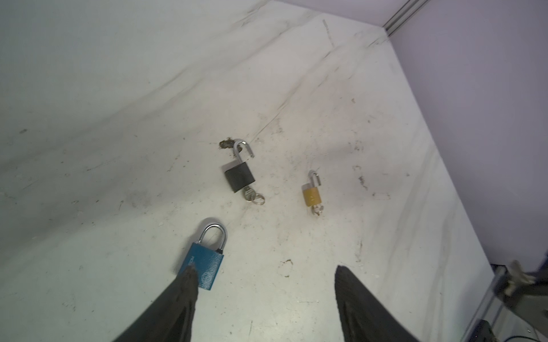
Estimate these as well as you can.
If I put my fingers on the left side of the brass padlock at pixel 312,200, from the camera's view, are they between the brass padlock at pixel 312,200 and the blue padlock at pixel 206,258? yes
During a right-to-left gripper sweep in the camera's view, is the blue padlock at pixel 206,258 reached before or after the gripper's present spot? after
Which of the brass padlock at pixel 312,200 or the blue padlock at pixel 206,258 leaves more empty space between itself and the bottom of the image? the brass padlock
